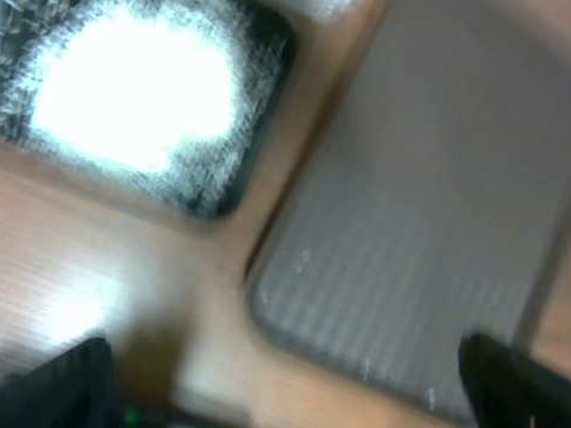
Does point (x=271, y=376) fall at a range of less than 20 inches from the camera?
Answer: yes
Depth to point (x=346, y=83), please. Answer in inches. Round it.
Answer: 14 inches
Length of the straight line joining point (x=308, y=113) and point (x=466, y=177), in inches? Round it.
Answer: 7 inches
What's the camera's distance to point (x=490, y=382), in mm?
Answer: 79 millimeters
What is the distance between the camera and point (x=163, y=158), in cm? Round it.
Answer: 30 centimeters
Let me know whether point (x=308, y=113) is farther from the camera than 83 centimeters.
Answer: no
